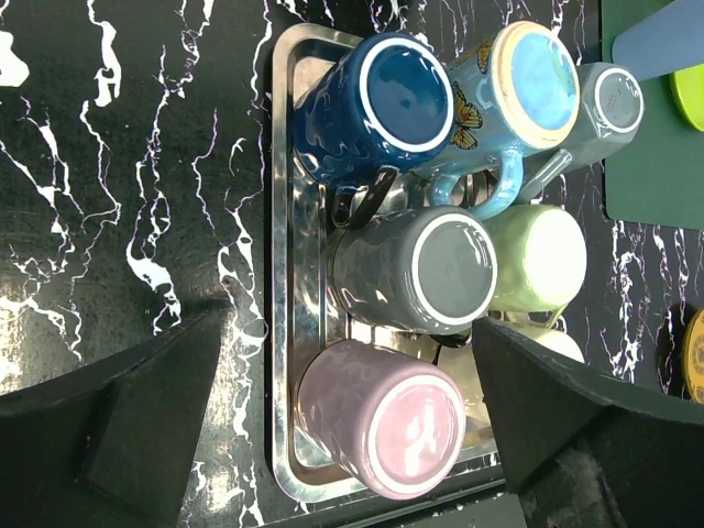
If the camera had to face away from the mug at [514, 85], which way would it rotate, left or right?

left

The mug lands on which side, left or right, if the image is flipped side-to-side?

left

